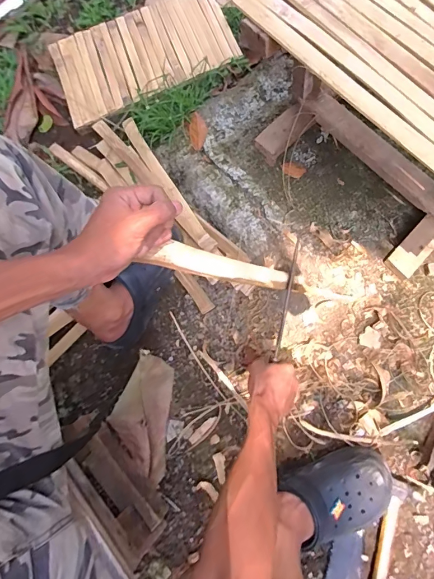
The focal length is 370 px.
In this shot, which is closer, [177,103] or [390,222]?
[390,222]

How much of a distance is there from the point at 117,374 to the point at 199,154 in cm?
50.9

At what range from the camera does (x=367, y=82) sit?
426mm

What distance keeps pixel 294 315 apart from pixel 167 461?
1.206 feet

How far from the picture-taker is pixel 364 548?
2.396 feet

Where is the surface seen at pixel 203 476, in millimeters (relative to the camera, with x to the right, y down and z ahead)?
(-8, 336, 810)

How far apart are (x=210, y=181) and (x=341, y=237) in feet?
1.064

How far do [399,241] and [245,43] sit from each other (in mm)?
654

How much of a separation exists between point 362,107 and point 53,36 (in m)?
1.002

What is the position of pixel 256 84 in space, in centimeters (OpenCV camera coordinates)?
(10.2, -52.7, 85.7)

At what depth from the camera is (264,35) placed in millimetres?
465

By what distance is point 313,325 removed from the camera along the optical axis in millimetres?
763

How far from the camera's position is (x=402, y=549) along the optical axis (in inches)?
28.22

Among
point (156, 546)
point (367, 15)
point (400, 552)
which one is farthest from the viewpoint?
point (156, 546)

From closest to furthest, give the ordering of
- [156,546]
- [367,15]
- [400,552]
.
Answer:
[367,15]
[400,552]
[156,546]

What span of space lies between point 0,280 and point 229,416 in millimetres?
551

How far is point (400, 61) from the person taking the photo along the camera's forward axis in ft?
1.388

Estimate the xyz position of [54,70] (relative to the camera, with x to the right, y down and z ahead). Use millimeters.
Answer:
(-435, -611, 1014)

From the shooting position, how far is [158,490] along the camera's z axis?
82.6cm

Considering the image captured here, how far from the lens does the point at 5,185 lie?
16.74 inches

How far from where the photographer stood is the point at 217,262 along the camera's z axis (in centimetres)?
54.8

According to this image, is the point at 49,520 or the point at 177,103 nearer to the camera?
the point at 49,520

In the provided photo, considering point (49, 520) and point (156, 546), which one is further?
point (156, 546)
